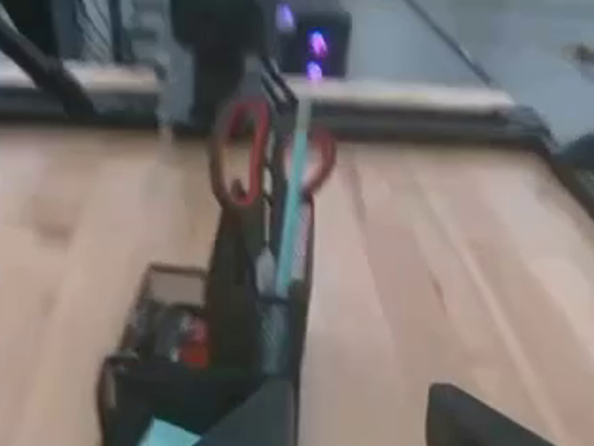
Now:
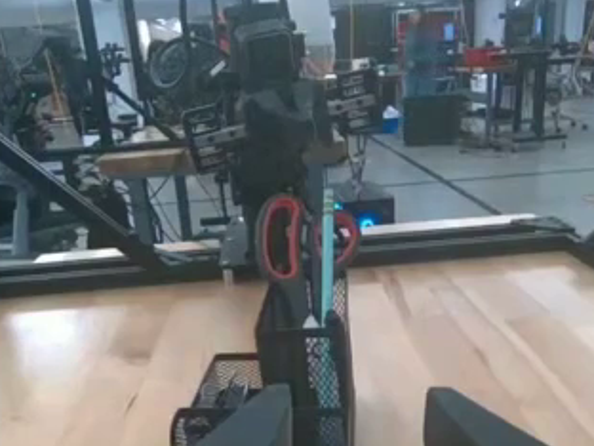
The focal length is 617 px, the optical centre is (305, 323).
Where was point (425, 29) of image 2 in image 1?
out of view
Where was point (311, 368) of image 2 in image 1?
[265, 325]
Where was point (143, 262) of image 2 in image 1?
[64, 101]
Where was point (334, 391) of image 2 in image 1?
[286, 355]
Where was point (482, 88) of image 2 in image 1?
out of view
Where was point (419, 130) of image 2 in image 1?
out of view
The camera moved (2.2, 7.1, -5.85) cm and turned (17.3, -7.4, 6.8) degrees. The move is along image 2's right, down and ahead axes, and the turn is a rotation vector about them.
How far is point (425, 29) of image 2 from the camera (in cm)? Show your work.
Match in image 1: out of view, so can't triangulate
Depth by eye ≈ 455.1 cm
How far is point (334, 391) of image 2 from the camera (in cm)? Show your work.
Match in image 1: (286, 355)
Lens distortion: small
Without the rotation = (286, 355) rotated by (-17.3, 7.4, -6.8) degrees = (384, 549)
Disparity in y = 549 − 391 = 158 px
Pixels from centre = 549 − 323 = 226 px
Depth = (focal length × move down − pixels from centre × move ahead) / disparity = (617 × 7.1 − 226 × (-5.85)) / 158 = (4380.7 − (-1322.1)) / 158 = 5702.8 / 158 = 36.1 cm
